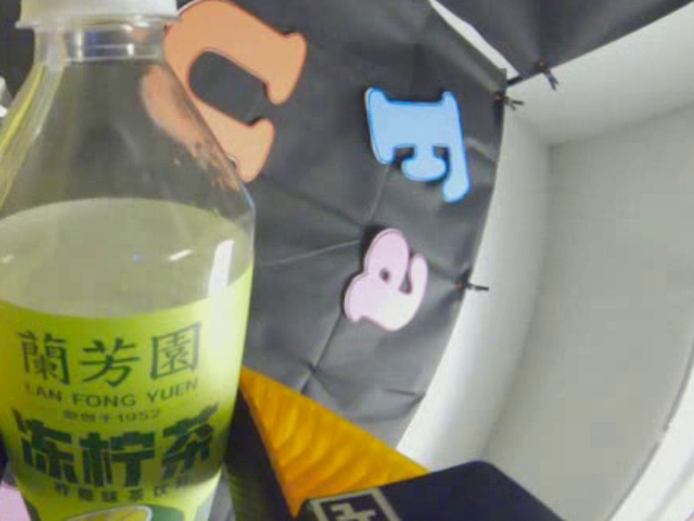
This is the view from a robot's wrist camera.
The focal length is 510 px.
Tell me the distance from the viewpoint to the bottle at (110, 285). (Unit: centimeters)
8.2

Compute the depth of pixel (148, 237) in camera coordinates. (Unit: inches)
3.3

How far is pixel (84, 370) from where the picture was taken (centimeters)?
8.5

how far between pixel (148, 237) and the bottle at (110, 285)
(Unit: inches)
0.5

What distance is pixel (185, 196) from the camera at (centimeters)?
9.0

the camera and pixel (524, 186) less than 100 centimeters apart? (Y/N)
N

